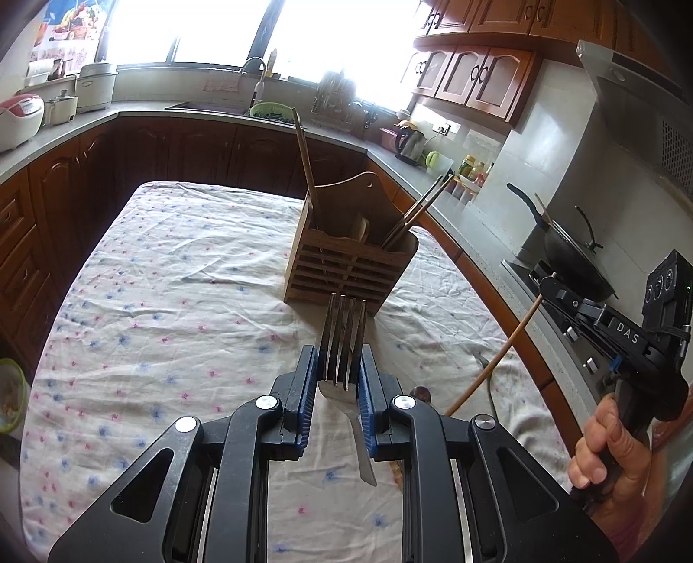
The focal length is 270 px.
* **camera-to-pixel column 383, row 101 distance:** 174.6cm
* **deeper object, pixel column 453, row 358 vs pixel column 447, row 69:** Pixel column 447, row 69
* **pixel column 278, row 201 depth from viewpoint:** 57.0cm
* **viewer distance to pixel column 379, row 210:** 35.1cm
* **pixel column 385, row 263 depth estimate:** 33.4cm
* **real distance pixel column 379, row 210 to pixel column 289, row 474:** 33.0cm
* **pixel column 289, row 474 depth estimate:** 19.5cm
